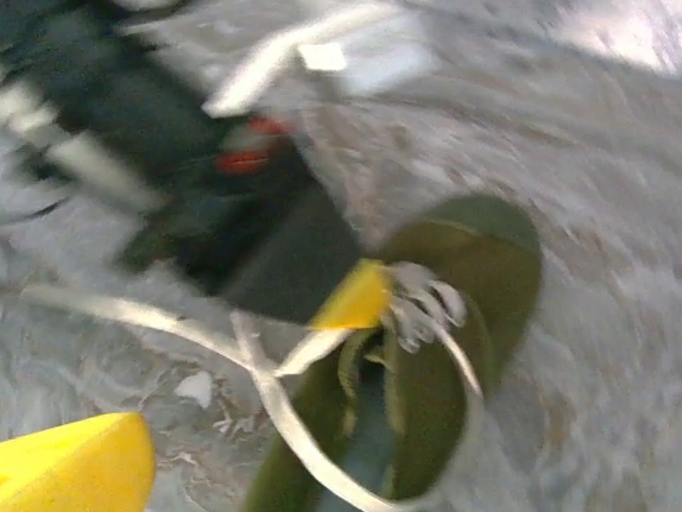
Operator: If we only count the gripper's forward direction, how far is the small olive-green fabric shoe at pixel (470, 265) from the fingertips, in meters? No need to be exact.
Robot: 0.20 m.
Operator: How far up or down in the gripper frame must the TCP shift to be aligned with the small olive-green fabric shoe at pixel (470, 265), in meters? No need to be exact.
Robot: 0.08 m down.
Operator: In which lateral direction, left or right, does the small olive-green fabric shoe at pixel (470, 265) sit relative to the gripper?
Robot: Right.
